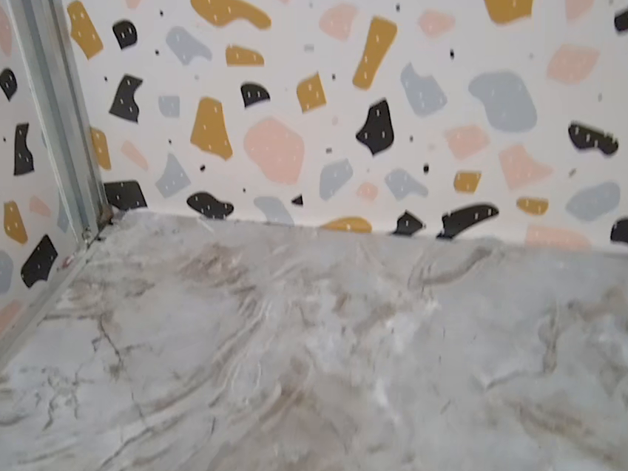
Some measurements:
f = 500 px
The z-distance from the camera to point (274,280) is 403 millimetres.
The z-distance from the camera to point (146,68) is 454 millimetres.
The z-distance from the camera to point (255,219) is 510 millimetres.
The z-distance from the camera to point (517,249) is 454 millimetres.
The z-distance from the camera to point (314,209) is 499 millimetres.
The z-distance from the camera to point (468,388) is 320 millimetres.
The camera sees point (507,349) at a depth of 351 millimetres.
